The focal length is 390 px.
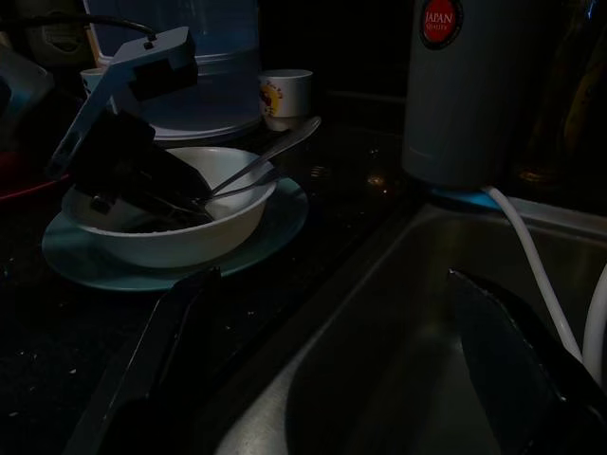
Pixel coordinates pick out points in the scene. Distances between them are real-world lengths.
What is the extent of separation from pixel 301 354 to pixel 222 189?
159mm

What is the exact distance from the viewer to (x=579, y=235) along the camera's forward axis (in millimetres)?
374

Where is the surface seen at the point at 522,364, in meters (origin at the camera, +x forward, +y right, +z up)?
(0.075, 0.043, -0.028)

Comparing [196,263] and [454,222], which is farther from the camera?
[454,222]

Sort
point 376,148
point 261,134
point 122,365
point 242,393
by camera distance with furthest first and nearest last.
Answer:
point 261,134, point 376,148, point 242,393, point 122,365

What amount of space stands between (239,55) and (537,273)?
45.6 centimetres

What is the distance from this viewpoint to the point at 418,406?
0.42 m

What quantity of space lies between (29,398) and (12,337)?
0.05 meters

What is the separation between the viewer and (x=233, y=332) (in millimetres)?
231

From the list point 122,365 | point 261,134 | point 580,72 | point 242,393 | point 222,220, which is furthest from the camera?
point 261,134

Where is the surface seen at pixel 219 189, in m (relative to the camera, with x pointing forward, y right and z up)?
(0.324, -0.071, 0.027)

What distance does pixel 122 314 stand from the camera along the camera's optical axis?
24.2cm

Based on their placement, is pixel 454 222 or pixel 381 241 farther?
pixel 454 222

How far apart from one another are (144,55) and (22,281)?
18.1 centimetres

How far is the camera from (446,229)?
0.41 m

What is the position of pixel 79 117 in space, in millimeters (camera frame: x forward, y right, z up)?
(236, -139, 64)

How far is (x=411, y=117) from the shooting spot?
40.7cm

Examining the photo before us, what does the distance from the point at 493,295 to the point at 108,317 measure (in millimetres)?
230

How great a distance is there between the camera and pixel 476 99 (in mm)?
351

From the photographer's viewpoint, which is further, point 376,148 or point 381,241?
point 376,148

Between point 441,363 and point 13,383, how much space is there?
1.355ft

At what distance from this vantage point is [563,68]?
0.35 m

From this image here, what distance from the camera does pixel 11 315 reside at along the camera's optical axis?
0.24 m
